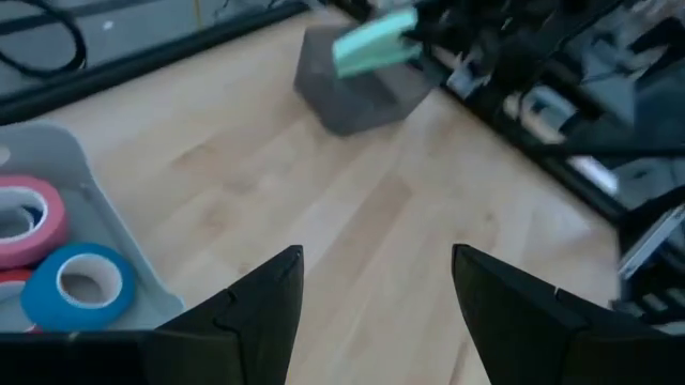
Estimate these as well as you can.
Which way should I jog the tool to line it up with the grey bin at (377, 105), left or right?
Right.
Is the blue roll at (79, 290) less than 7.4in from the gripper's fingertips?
No.
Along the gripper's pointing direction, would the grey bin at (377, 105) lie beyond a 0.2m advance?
Yes.
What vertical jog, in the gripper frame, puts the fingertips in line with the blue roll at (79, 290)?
Down by 4.2in.
